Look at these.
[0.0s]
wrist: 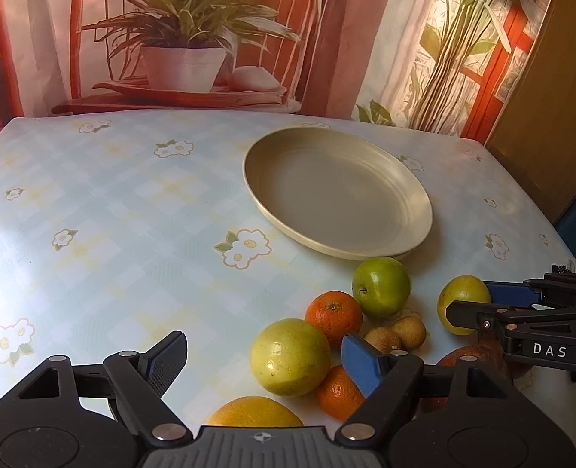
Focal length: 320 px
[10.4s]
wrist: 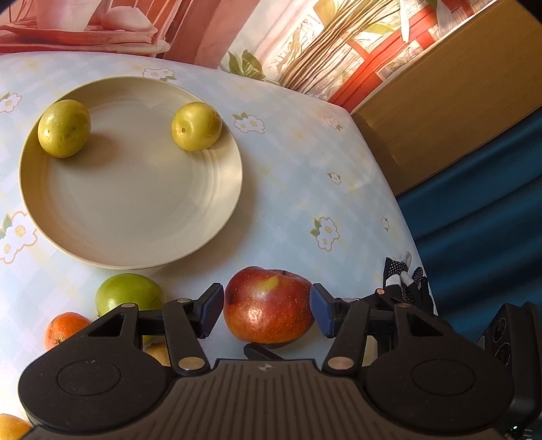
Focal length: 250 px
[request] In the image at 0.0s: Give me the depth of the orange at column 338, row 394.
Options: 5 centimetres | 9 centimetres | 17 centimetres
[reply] 17 centimetres
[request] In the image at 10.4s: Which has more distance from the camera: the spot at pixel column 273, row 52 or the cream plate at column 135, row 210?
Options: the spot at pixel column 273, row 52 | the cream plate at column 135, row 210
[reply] the spot at pixel column 273, row 52
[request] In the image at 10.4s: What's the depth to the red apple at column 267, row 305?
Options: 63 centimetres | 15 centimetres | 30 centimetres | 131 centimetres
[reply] 15 centimetres
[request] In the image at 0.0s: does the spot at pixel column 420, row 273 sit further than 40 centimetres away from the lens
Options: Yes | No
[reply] No
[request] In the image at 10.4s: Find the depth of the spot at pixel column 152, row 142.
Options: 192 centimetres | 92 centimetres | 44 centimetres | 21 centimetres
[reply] 21 centimetres
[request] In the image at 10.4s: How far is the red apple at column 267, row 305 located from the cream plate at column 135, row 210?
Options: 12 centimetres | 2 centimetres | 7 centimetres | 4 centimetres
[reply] 12 centimetres
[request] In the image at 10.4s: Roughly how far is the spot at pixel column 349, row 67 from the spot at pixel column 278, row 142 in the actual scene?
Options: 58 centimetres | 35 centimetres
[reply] 35 centimetres
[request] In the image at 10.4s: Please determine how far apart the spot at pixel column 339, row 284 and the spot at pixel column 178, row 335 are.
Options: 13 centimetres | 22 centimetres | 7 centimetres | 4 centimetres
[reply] 22 centimetres
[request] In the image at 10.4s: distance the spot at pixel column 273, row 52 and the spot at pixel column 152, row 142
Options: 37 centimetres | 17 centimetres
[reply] 37 centimetres
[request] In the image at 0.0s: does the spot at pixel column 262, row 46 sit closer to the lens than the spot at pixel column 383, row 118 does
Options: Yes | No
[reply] Yes
